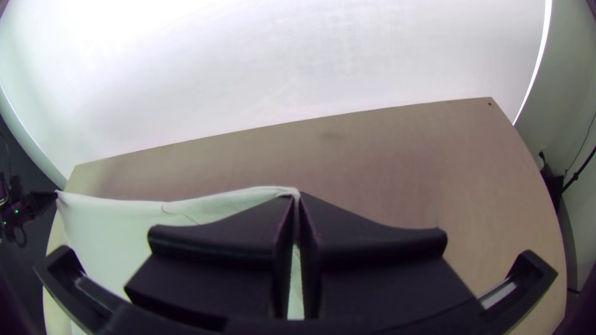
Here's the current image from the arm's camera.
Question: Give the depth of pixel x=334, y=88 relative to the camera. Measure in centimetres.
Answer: 31 cm

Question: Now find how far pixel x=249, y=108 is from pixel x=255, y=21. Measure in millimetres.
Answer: 141 mm

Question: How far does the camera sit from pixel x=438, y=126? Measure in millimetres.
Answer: 248 mm

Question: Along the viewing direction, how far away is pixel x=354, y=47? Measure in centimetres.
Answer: 26 cm

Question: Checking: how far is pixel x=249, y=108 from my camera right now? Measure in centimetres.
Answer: 33 cm

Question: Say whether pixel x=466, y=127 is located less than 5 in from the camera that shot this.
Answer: no

